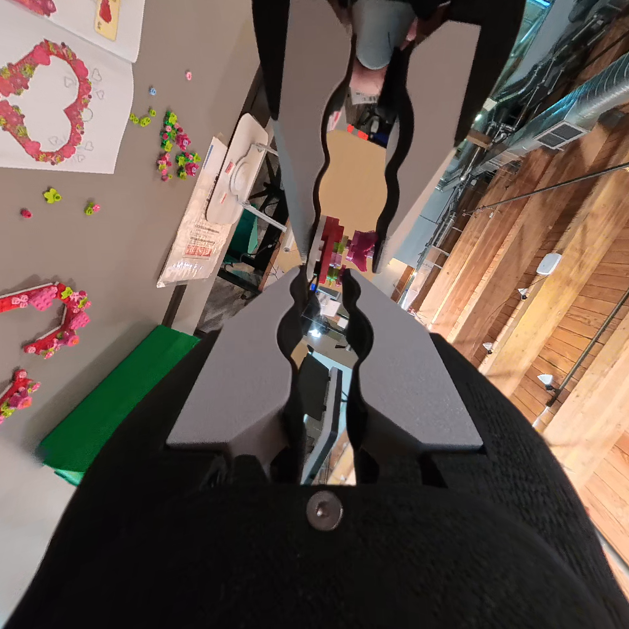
<question>Depth of the point at column 308, row 477 from the viewer in cm? Spell it out.</question>
<answer>Sixty-one centimetres</answer>
<question>Camera-to-point at column 145, row 368 range in cm? Spell it out.</question>
<answer>Sixty-one centimetres</answer>
<question>Hey, which is nearer the camera, the point at column 617, row 79 or the point at column 529, row 138?</question>
<answer>The point at column 617, row 79</answer>
<question>What distance separates the point at column 621, row 470 from the point at column 529, row 138 in cm? Spell it out.</question>
<answer>Four hundred thirteen centimetres</answer>
<question>Who's closer to the camera, the point at column 621, row 470 or the point at column 542, row 248?</question>
<answer>The point at column 621, row 470</answer>
<question>Tell me if the point at column 272, row 193 is nearer to the camera than 500 centimetres.</question>
<answer>Yes</answer>
<question>Measure the straight-line distance from the point at column 145, row 368 to the point at column 617, row 79. In cm, please. Spell it out.</question>
<answer>Four hundred forty-four centimetres</answer>
